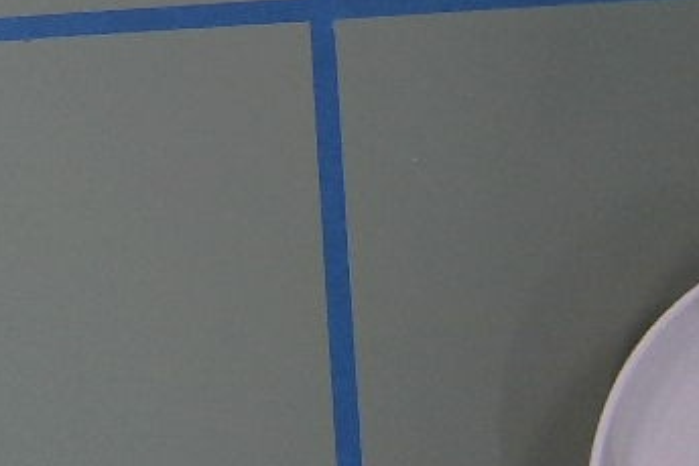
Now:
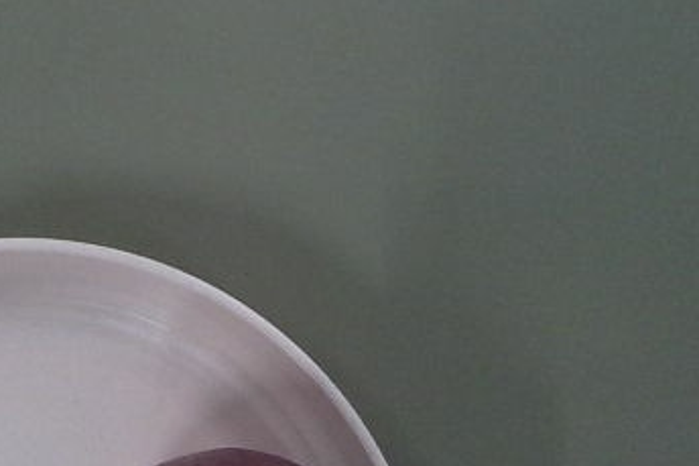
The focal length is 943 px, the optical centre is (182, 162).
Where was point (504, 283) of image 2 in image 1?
out of view
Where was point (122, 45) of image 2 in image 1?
out of view
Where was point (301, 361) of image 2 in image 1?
out of view
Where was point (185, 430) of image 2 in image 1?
out of view
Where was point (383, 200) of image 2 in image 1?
out of view
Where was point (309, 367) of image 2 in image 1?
out of view
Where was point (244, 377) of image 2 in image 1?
out of view
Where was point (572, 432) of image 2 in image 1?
out of view
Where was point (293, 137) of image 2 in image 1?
out of view
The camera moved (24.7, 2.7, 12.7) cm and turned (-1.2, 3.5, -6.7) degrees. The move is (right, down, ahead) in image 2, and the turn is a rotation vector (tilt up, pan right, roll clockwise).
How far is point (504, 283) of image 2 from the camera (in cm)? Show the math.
Same point in image 1: out of view, so can't triangulate
Depth by eye: about 25.5 cm
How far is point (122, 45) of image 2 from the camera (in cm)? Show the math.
Same point in image 1: out of view, so can't triangulate
Depth by eye: about 26.0 cm
